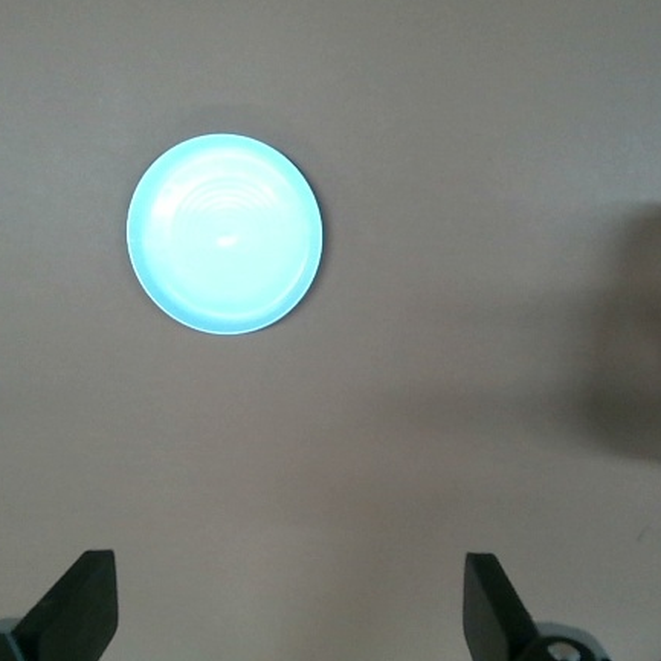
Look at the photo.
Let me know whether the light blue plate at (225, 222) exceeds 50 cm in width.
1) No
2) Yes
1) No
